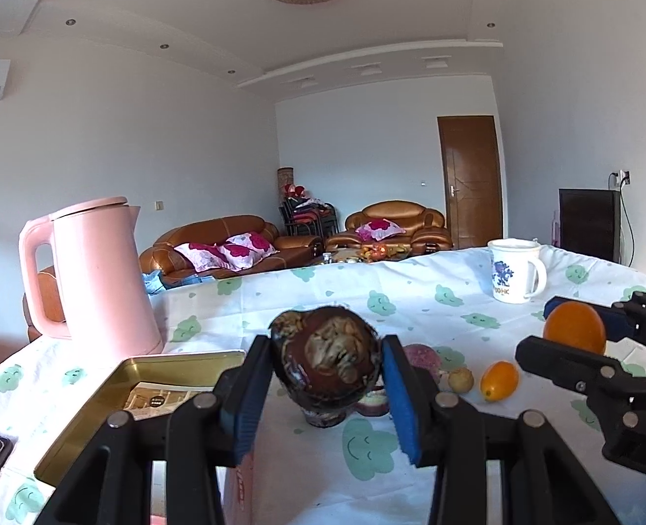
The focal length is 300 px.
Would you say the white mug at (514,271) is behind the spot at (445,165), depth-wise, from the camera's view? Answer yes or no. -> No.
Is the small orange fruit at (500,381) or the open tin box at (172,366) the nearer one? Answer in a sentence. -> That's the small orange fruit.
Measure how far the open tin box at (172,366) and the pink kettle at (99,275) are from each other. Tell me briefly. -> roughly 152 mm
How far is the small orange fruit at (500,381) from the white mug at (514,271)? Answer in a sentence. -> My estimate is 267 mm.
I want to know how far the pink kettle at (99,275) is from the camera. Answer in a sentence. -> The pink kettle at (99,275) sits about 298 mm away.
Please identify which of the spot at (153,34) and the spot at (269,42) is nearest the camera. Tell me briefly. -> The spot at (153,34).
